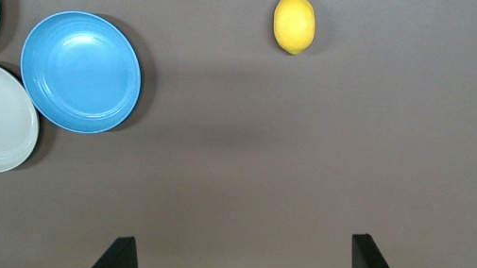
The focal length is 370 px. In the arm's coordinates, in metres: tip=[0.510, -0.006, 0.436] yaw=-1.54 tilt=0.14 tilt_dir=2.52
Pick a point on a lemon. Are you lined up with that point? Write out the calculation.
Lemon: at (293, 15)
Where the gripper would land: (282, 83)
Offset right in the image ≈ 0.016 m
Offset up in the image ≈ 0.106 m
Image right, in the arm's axes = (cos(yaw), sin(yaw)) = (cos(-1.54), sin(-1.54)) = (0.031, -1.000)
Image up, in the arm's axes = (-sin(yaw), cos(yaw)) = (1.000, 0.031)
Move = offset right × image right + offset up × image up = 0.016 × (0.031, -1.000) + 0.106 × (1.000, 0.031) = (0.106, -0.013) m
Target = tip + move = (0.510, -0.006) + (0.106, -0.013) = (0.616, -0.019) m
Length of the move = √(0.106² + (-0.013)²) = 0.107 m
Lined up (within 0.02 m)? 0.107 ≥ 0.02, so no
